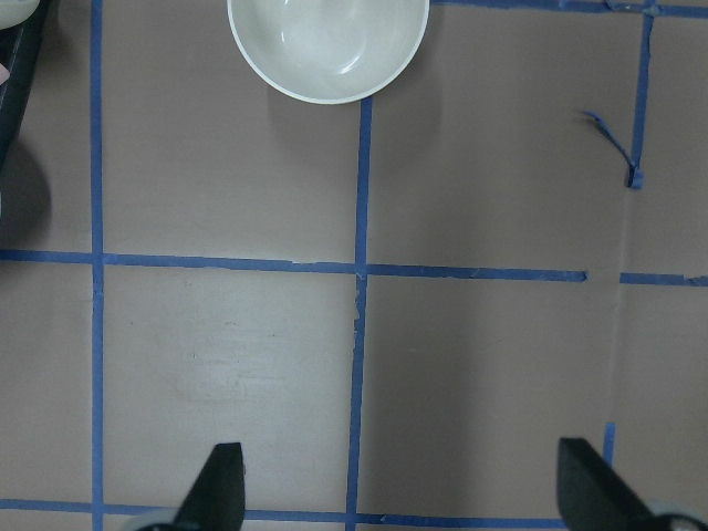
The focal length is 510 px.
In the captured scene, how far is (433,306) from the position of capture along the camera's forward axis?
1.552 ft

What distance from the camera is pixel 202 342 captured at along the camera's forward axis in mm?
475

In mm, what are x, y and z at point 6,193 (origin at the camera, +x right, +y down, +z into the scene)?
(-316, -67, 461)

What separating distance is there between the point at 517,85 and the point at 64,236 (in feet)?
1.41

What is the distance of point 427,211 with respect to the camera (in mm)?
465

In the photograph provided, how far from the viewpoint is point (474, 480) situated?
0.49m

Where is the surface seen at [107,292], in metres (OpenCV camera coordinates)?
(-0.228, 0.023, 0.470)

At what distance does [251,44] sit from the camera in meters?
0.40

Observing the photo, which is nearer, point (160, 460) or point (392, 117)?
point (392, 117)

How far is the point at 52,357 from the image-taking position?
47.5 cm

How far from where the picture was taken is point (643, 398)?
0.48 m

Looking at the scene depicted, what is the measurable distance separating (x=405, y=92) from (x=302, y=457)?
0.35 metres

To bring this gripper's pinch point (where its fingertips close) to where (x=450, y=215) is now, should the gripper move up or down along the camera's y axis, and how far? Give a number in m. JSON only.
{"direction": "up", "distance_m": 0.105}

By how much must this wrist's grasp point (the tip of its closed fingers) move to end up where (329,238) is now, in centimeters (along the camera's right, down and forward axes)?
(-3.8, -8.4, 30.6)

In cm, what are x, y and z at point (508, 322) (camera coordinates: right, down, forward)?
(14.0, 5.1, 47.5)

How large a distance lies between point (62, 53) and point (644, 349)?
59.0cm

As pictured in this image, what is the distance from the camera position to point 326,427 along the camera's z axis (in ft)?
1.59

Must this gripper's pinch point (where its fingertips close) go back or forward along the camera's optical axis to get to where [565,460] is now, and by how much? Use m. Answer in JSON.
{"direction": "back", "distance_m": 0.022}

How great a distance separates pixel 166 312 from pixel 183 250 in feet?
0.20

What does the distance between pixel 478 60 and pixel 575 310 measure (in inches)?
9.55

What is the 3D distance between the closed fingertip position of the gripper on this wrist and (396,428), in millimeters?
338

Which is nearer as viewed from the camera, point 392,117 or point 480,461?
point 392,117

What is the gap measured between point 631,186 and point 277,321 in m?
0.34

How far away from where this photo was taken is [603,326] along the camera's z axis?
18.72 inches
